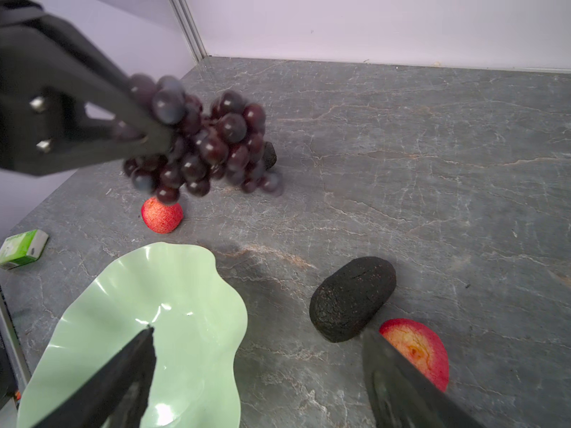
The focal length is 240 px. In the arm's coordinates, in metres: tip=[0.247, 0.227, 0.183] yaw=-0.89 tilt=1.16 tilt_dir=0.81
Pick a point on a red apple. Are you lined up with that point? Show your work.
Red apple: pixel (419, 344)
Spot straight below the gripper: (307, 381)
Gap right in the picture ≈ 0.091 m
Gap up in the picture ≈ 0.015 m
Picture right, in the arm's axes = (cos(yaw), sin(yaw)) = (cos(-0.89), sin(-0.89)) = (0.629, -0.777)
Picture up, in the arm's axes = (-sin(yaw), cos(yaw)) = (0.777, 0.629)
Move = gap right * picture right + gap up * picture up = 0.091 * (0.629, -0.777) + 0.015 * (0.777, 0.629) = (0.069, -0.061) m
New position = tip + move = (0.247, 0.227) + (0.069, -0.061) = (0.316, 0.166) m
Length of the move = sqrt(0.069^2 + (-0.061)^2) = 0.092 m
Lined up (within 0.02 m)? 0.092 >= 0.02, so no
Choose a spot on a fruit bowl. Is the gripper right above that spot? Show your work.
Fruit bowl: pixel (162, 287)
Spot straight below the gripper: (307, 381)
Gap right in the picture ≈ -0.163 m
Gap up in the picture ≈ 0.093 m
Picture right, in the arm's axes = (cos(yaw), sin(yaw)) = (cos(-0.89), sin(-0.89)) = (0.629, -0.777)
Picture up, in the arm's axes = (-sin(yaw), cos(yaw)) = (0.777, 0.629)
Move = gap right * picture right + gap up * picture up = -0.163 * (0.629, -0.777) + 0.093 * (0.777, 0.629) = (-0.030, 0.185) m
New position = tip + move = (0.247, 0.227) + (-0.030, 0.185) = (0.217, 0.412) m
Length of the move = sqrt((-0.030)^2 + 0.185^2) = 0.187 m
Lined up (within 0.02 m)? 0.187 >= 0.02, so no
